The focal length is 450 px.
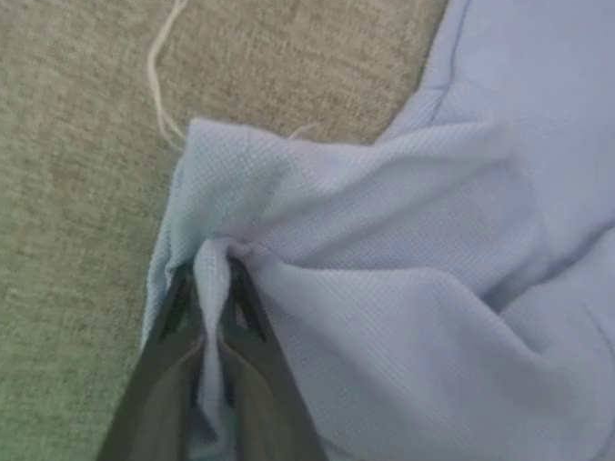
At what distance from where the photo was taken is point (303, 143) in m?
0.086

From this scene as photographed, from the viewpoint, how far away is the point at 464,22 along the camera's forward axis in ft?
0.345

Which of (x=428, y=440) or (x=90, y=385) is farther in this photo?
(x=428, y=440)

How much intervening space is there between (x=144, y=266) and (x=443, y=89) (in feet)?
0.242

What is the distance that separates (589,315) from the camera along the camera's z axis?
122 millimetres

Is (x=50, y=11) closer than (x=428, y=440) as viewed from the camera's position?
Yes

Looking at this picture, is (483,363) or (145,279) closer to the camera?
(145,279)

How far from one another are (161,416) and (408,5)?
94 millimetres

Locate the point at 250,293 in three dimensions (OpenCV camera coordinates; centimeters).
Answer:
(-1.0, 1.1, 8.1)

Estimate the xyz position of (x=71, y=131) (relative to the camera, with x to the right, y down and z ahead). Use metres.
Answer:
(-0.040, -0.017, 0.071)

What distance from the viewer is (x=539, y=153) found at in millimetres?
115

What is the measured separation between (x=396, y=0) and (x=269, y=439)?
0.089 m

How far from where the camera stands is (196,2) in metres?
0.078

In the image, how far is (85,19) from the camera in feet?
0.229

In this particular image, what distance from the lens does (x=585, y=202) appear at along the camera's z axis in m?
0.125

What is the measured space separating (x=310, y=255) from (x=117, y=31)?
55mm

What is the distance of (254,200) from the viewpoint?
0.082 metres

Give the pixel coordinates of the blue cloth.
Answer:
(465,300)
